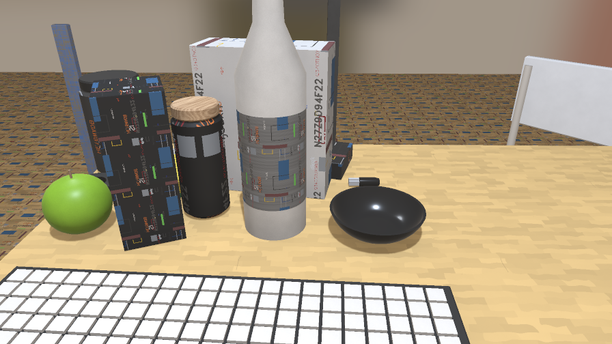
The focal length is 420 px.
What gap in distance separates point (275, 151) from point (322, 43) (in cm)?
17.4

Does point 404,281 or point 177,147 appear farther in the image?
point 177,147

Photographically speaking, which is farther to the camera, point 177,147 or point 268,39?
point 177,147

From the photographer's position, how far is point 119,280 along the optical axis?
1.316ft

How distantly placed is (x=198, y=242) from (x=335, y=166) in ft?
0.764

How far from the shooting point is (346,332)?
34.5 centimetres

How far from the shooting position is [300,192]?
1.571 feet

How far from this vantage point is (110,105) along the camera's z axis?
0.402 metres

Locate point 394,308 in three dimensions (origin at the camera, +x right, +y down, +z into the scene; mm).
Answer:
(78, 120, 369)

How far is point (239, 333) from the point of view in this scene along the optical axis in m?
0.344

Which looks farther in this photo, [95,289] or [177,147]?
[177,147]

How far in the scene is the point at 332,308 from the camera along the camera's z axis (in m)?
0.369

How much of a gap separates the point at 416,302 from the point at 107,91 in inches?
14.01

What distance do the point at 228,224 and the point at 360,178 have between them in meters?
0.203

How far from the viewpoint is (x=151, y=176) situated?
446mm

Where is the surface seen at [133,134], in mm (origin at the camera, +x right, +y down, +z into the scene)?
(-173, -38, 421)

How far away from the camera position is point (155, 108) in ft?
1.373
